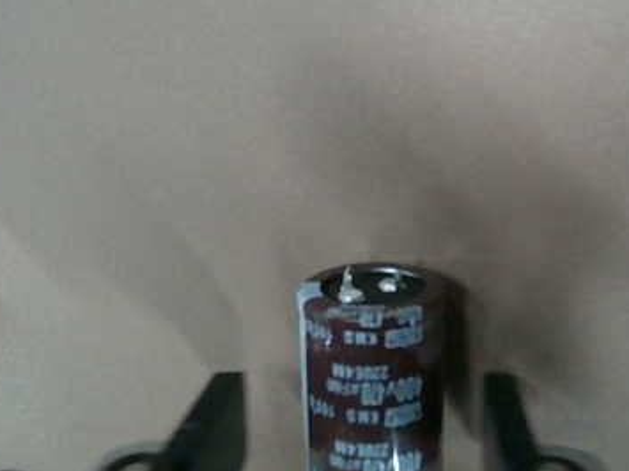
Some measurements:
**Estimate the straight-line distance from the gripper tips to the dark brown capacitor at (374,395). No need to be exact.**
Close to 0.04 metres.

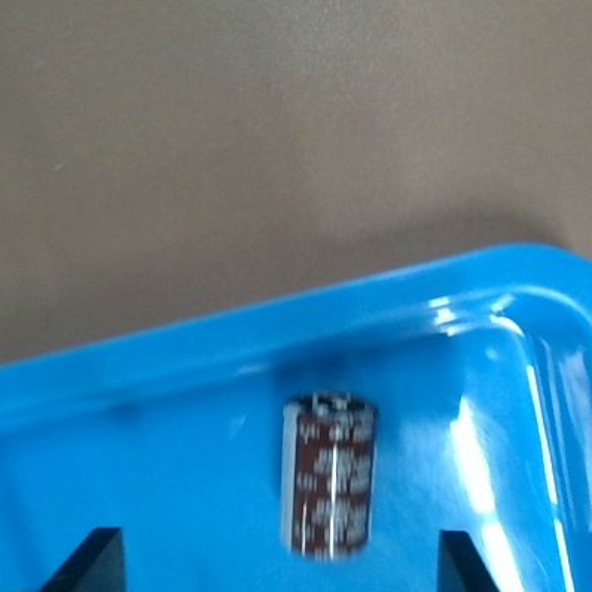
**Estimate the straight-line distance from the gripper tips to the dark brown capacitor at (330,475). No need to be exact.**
Close to 0.03 metres.

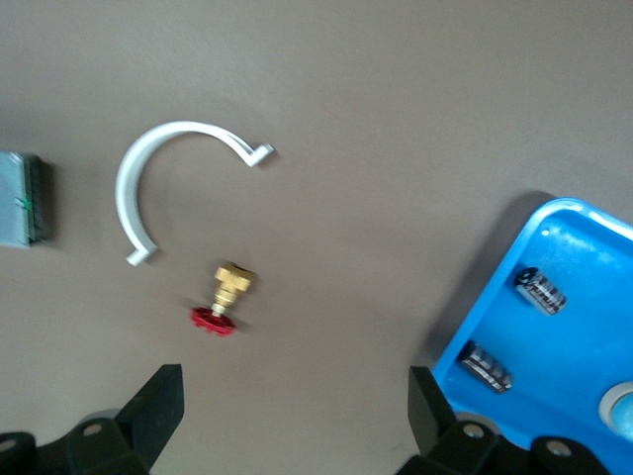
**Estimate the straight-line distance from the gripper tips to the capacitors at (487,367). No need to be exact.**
Close to 0.33 metres.

